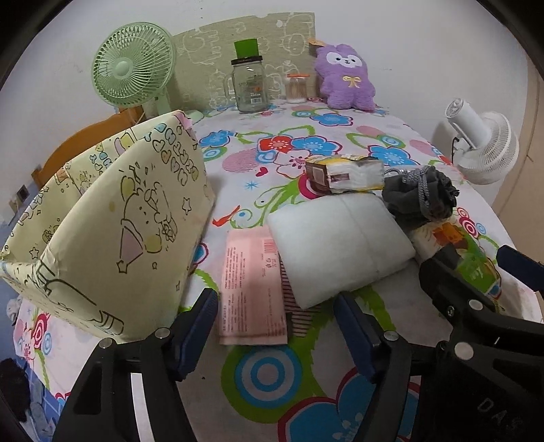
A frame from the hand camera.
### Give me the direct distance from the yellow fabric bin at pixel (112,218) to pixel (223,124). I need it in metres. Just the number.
0.399

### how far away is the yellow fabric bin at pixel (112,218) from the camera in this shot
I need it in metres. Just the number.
0.071

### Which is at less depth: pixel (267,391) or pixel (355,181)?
pixel (267,391)

